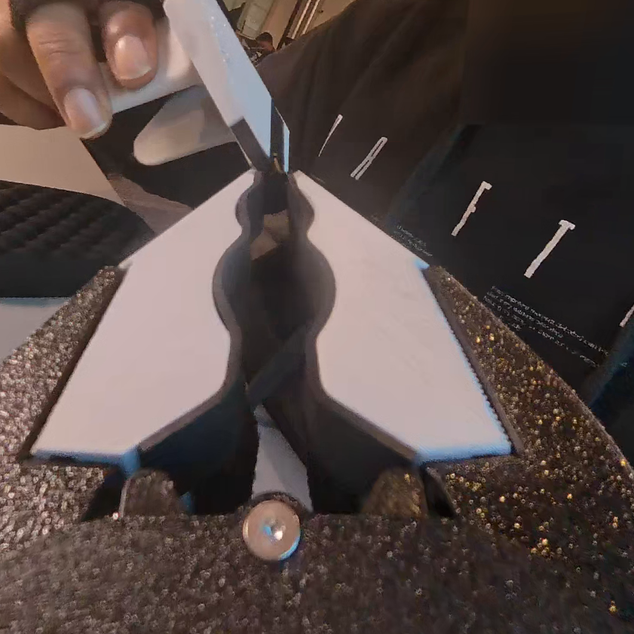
Work out how far pixel x=199, y=510 is from the camera's viewpoint.
Answer: 23.1 cm.
quick check: pixel x=183, y=209 or pixel x=107, y=358 closer to cam?
Answer: Pixel x=107, y=358.
Which of these two is further from the camera: pixel x=367, y=102, pixel x=123, y=309?
Answer: Pixel x=367, y=102.
